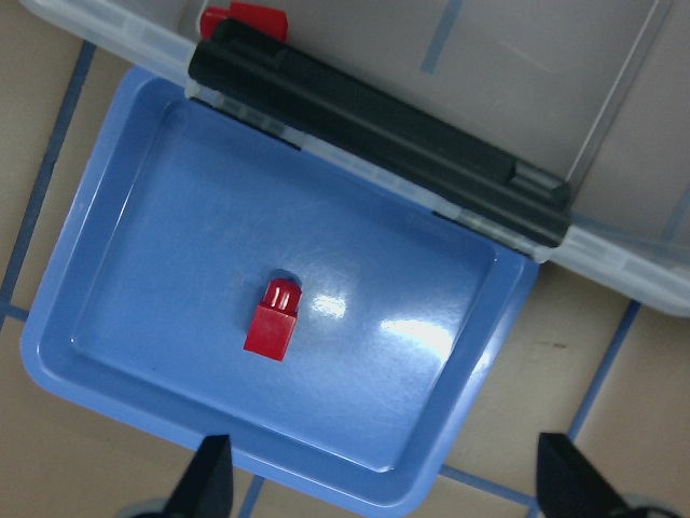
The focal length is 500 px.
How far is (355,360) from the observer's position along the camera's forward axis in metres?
0.397

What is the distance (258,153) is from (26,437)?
0.289 metres

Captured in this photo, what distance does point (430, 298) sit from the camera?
39.3 cm

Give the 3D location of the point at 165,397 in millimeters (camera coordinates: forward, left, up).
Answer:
(387, 143, -108)

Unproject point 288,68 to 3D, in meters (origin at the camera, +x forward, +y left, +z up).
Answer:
(0.201, 0.025, 0.077)

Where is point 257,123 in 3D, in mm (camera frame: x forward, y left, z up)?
(224, 41, 60)

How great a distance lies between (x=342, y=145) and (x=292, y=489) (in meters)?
0.311

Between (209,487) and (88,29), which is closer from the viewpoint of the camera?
(209,487)

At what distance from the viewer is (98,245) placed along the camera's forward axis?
36.1 cm

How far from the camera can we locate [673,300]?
0.827 feet

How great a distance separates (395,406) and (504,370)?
0.306ft

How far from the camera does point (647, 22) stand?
37.4 cm

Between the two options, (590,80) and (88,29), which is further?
(590,80)

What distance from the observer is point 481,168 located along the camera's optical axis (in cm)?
20.9

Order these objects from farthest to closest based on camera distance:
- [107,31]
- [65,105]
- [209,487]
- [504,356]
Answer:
[504,356], [65,105], [107,31], [209,487]

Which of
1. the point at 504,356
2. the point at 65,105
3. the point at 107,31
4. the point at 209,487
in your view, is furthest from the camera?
the point at 504,356

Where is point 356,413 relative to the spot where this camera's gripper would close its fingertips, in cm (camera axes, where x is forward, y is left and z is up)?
(24.2, 0.6, -6.7)

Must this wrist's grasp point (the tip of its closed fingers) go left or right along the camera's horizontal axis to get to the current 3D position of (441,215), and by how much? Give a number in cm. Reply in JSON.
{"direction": "right", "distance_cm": 3.7}

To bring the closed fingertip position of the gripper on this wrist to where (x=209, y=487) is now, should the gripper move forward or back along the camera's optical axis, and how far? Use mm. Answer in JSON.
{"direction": "back", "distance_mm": 38}

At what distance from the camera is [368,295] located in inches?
15.35

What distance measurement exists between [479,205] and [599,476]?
0.414 ft

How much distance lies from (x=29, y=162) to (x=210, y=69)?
0.786 feet

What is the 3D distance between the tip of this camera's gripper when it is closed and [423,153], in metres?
0.114

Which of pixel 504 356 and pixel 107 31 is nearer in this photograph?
pixel 107 31

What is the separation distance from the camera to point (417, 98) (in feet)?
1.213

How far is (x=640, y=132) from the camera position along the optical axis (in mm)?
385

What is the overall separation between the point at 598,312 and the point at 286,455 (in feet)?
0.901
